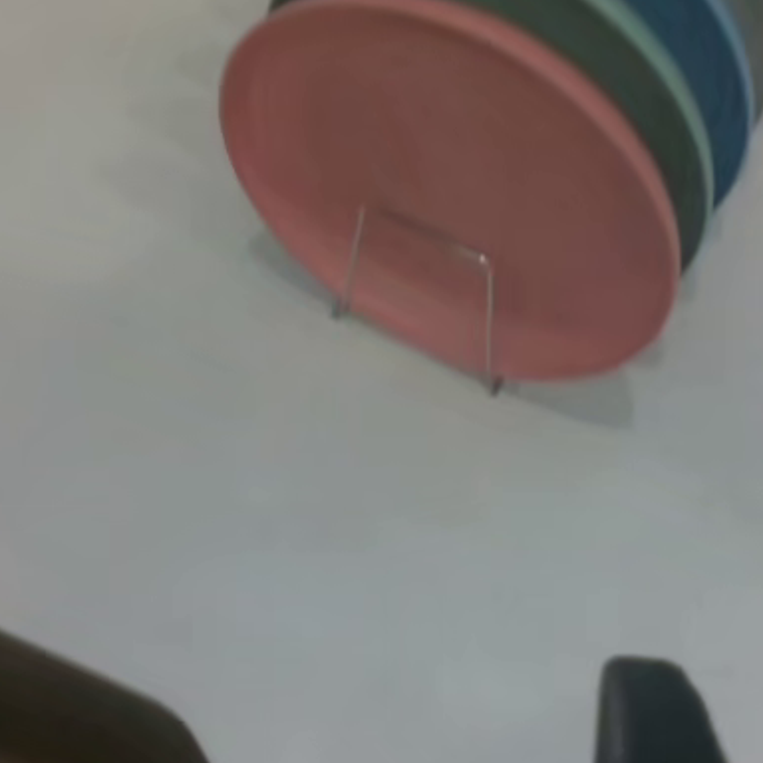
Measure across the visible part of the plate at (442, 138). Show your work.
Actual span ≈ 19.4 cm
Edge pixels: (234, 52), (670, 306)
Span in pixels = √((670 - 234)² + (306 - 52)²) = 505 px
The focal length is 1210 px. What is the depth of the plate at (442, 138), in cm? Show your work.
Distance from the camera = focal length × actual span / span in pixels = 1210 × 19.4 / 505 = 46.5 cm
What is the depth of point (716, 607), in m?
0.520
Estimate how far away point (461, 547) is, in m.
0.532
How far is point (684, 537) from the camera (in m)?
0.532
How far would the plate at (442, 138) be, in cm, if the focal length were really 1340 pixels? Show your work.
Distance from the camera = focal length × actual span / span in pixels = 1340 × 19.4 / 505 = 51.5 cm
